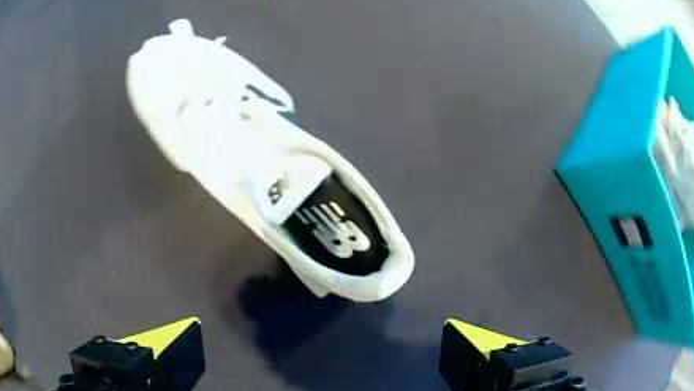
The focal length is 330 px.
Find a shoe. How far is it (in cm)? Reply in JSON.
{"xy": [212, 111], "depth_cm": 20.6}
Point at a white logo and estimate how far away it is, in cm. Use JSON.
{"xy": [339, 235], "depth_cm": 26.0}
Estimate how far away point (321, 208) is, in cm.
25.9
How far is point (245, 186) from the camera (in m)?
0.204
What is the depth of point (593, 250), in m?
0.327
